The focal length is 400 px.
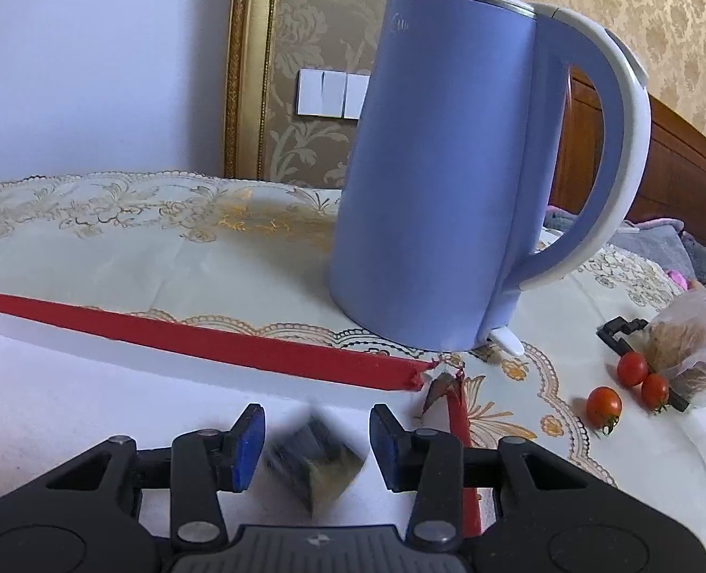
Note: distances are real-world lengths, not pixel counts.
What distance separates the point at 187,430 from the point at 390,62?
0.234m

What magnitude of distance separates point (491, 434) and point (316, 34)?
0.696m

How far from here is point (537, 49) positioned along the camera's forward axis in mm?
177

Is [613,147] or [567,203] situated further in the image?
[567,203]

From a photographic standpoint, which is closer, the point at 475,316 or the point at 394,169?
the point at 394,169

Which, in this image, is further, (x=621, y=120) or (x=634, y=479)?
(x=634, y=479)

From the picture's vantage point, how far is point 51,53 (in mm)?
553

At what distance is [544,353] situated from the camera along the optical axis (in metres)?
0.283

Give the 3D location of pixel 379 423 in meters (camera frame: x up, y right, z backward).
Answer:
(-0.042, 0.009, -0.118)

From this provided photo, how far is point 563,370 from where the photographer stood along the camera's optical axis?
0.270 metres

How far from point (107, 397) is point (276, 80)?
64.3 cm

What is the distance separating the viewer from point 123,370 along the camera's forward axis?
0.200 m

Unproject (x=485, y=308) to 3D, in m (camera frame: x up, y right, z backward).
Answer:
(-0.014, 0.087, -0.256)

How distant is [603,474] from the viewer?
0.190 metres

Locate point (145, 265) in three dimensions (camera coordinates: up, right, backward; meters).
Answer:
(0.019, -0.169, -0.300)

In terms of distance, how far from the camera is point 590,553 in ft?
0.143

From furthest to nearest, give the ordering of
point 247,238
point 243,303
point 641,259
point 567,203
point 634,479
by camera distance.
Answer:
1. point 567,203
2. point 641,259
3. point 247,238
4. point 243,303
5. point 634,479

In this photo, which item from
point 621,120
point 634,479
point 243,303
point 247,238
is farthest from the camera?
point 247,238

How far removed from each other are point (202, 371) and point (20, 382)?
119 millimetres

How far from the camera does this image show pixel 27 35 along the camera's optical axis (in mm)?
507

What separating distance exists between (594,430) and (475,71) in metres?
0.230

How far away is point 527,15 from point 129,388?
30.0 cm

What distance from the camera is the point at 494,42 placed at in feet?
0.579
